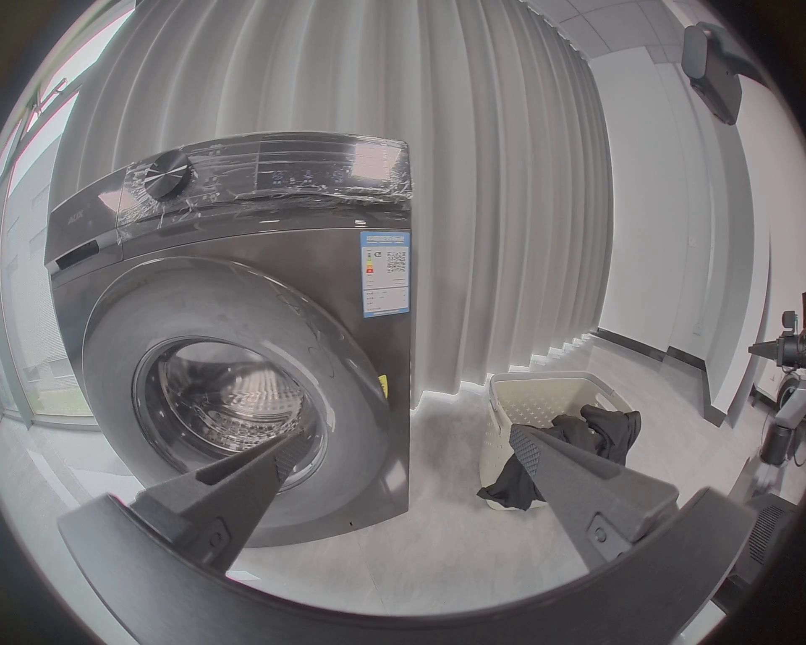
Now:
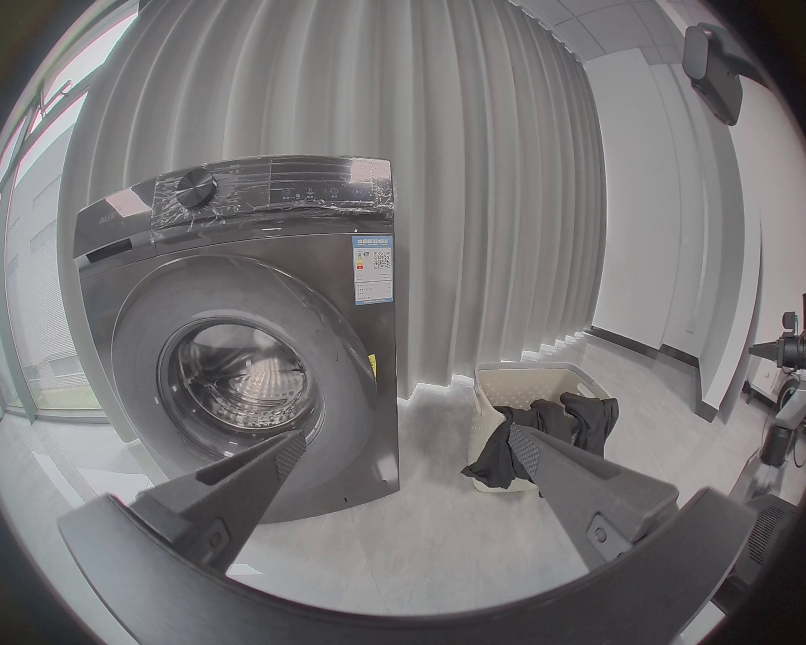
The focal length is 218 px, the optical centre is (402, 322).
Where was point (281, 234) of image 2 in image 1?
[272, 229]
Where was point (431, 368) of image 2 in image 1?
[438, 375]
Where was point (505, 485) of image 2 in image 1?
[524, 507]
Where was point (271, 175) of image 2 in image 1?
[260, 155]
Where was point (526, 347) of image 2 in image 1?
[535, 351]
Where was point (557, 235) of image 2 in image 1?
[567, 236]
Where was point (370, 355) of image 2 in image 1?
[381, 376]
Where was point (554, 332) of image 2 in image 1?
[562, 335]
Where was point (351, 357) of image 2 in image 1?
[360, 382]
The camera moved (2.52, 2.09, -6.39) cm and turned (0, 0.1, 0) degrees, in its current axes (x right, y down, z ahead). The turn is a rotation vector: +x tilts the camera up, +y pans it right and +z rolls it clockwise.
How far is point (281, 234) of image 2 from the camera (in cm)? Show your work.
Match in image 1: (272, 229)
Lens distortion: too large to triangulate
Estimated depth ≈ 27.5 cm
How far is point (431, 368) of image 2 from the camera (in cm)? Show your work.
Match in image 1: (438, 375)
Lens distortion: small
Without the rotation = (438, 375) rotated by (0, -0.1, 0) degrees = (438, 375)
Disparity in x = 438 - 431 = 7 px, too small to triangulate
Estimated depth ≈ 109.3 cm
